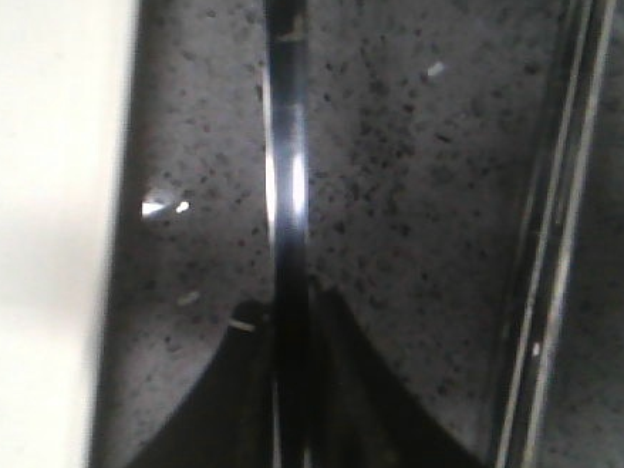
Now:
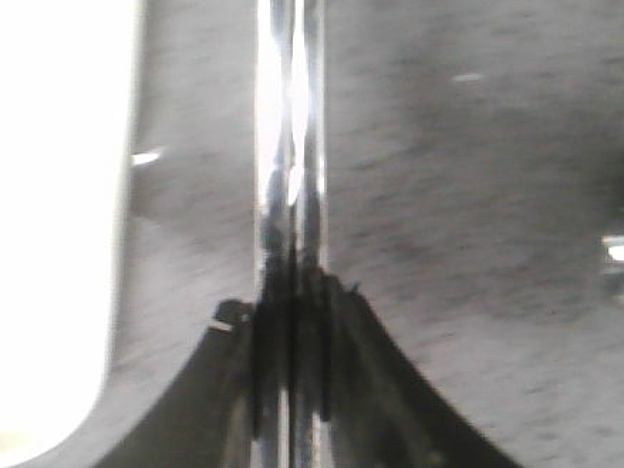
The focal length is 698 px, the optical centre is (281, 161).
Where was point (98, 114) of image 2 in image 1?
[65, 366]
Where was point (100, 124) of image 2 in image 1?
[67, 377]
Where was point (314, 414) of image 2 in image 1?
moved
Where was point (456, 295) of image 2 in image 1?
out of view
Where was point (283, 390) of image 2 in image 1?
moved
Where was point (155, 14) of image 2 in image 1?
[130, 249]
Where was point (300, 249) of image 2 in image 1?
moved
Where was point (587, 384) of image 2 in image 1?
out of view
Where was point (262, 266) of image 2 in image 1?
moved
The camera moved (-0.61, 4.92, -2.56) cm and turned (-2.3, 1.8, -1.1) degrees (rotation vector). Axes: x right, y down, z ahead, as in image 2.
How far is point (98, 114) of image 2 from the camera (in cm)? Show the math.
In image 1: (65, 366)
Lens distortion: small
Without the rotation = (65, 366) rotated by (2.3, -1.8, 1.1) degrees = (40, 333)
Parallax in y = 333 - 114 = 219 px
Pixels from centre = 333 - 161 = 172 px
Depth = (focal length × move down - pixels from centre × move ahead) / parallax = (698 × 4.92 - 172 × (-2.56)) / 219 = (3434.16 - (-440.32)) / 219 = 3874.48 / 219 = 17.7 cm
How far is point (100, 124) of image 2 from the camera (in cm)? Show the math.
In image 1: (67, 377)
Lens distortion: small
Without the rotation = (67, 377) rotated by (2.3, -1.8, 1.1) degrees = (42, 344)
Parallax in y = 344 - 124 = 220 px
Pixels from centre = 344 - 161 = 183 px
Depth = (focal length × move down - pixels from centre × move ahead) / parallax = (698 × 4.92 - 183 × (-2.56)) / 220 = (3434.16 - (-468.48)) / 220 = 3902.64 / 220 = 17.7 cm
